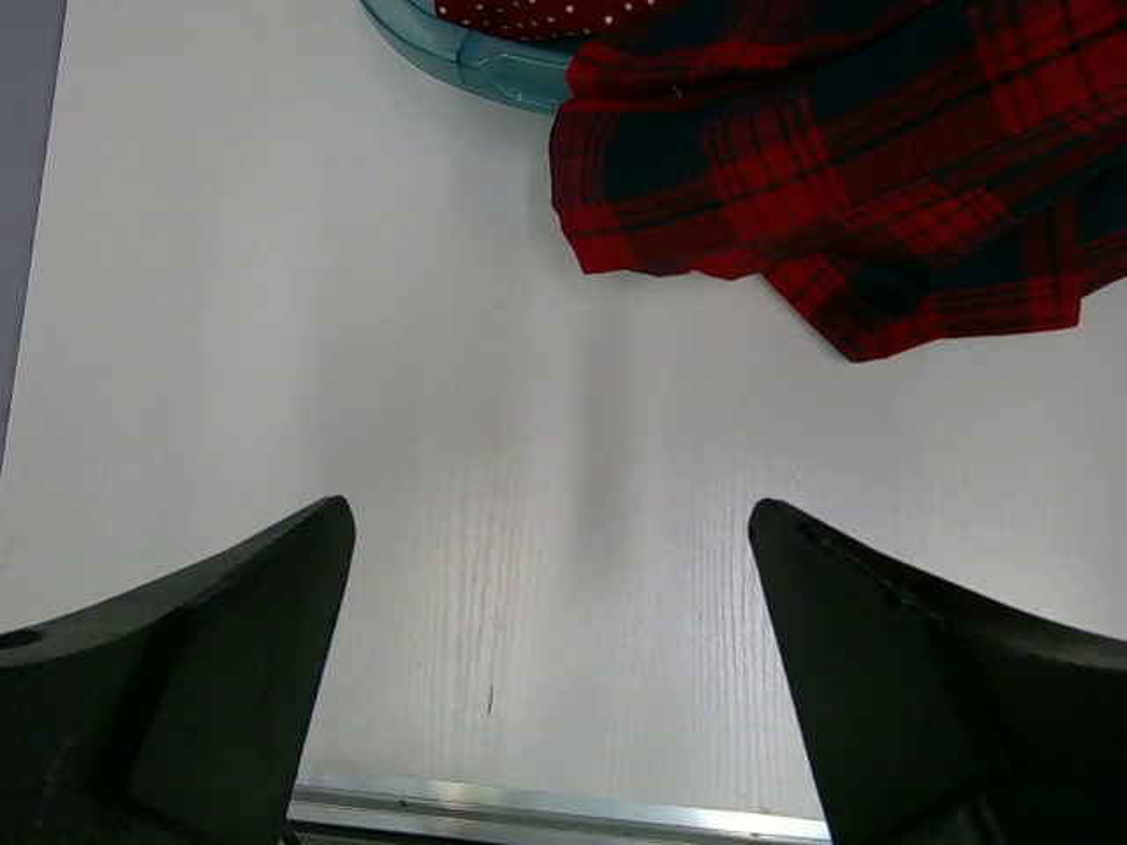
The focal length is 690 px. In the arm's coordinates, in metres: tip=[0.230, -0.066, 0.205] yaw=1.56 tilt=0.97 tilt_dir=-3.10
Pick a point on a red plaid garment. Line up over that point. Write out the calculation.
Red plaid garment: pixel (906, 159)
Going straight down, the gripper lands at: (588, 509)
Offset right in the picture ≈ 0.095 m
Offset up in the picture ≈ 0.102 m
Picture right, in the arm's axes = (cos(yaw), sin(yaw)) = (cos(1.56), sin(1.56)) = (0.011, 1.000)
Picture up, in the arm's axes = (-sin(yaw), cos(yaw)) = (-1.000, 0.011)
Move = offset right * picture right + offset up * picture up = 0.095 * (0.011, 1.000) + 0.102 * (-1.000, 0.011) = (-0.101, 0.096) m
Target = tip + move = (0.230, -0.066) + (-0.101, 0.096) = (0.129, 0.030) m
Length of the move = sqrt((-0.101)^2 + 0.096^2) = 0.139 m
Already lined up (within 0.02 m)? 0.139 >= 0.02, so no
